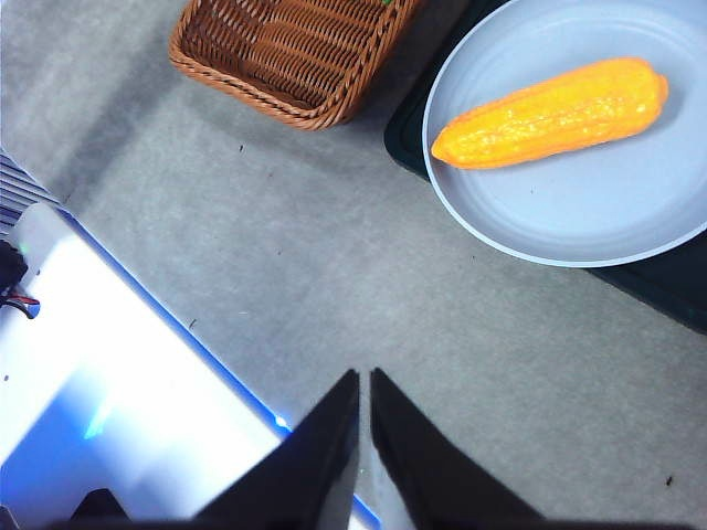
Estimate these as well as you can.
Query: In an upside-down mirrored copy of this picture, flipped only top to bottom, which half holds the yellow-orange corn: right or left?
Result: right
Query: Counting pixel columns from the left edge, does the yellow-orange corn come after the middle column?
Result: yes
